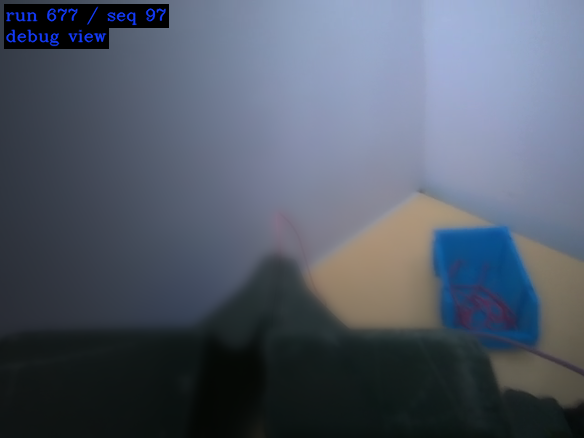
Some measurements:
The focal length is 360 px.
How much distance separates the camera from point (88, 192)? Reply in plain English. About 56.7 cm from the camera.
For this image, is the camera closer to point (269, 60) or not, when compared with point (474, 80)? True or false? true
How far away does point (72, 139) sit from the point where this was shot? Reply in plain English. It's roughly 52.1 cm from the lens.
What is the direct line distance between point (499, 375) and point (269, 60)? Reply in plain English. Estimated: 70.3 cm.
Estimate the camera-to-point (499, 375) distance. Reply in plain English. It's roughly 63.3 cm from the lens.
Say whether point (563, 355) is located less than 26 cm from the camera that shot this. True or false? false
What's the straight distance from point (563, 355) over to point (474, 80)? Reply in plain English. The distance is about 59.2 cm.
